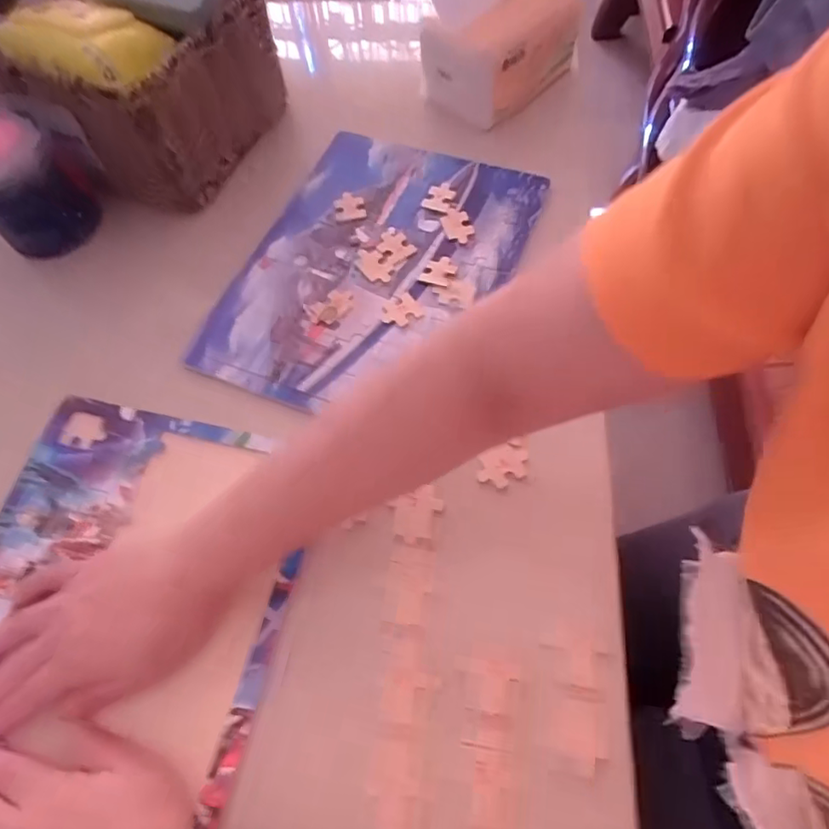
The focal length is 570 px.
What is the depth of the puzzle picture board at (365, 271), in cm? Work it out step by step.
Edge pixels: (185, 363), (548, 180)
Physical span ≈ 34.4 cm
Span in pixels = √((548 - 185)² + (363 - 180)²) = 407 px
Depth = focal length · physical span / span in pixels = 570 · 34.4 / 407 = 48.2 cm
